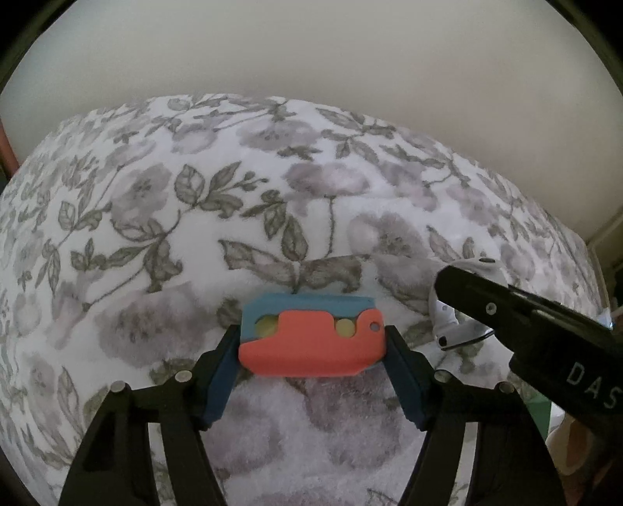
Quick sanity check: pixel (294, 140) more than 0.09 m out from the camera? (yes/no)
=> Yes
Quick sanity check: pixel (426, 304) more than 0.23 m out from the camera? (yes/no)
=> No
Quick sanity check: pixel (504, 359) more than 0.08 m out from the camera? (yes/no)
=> Yes
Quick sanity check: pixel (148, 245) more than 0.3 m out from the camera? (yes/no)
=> No
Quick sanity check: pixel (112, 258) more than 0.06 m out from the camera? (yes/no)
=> Yes
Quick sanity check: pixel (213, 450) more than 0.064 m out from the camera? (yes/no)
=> Yes
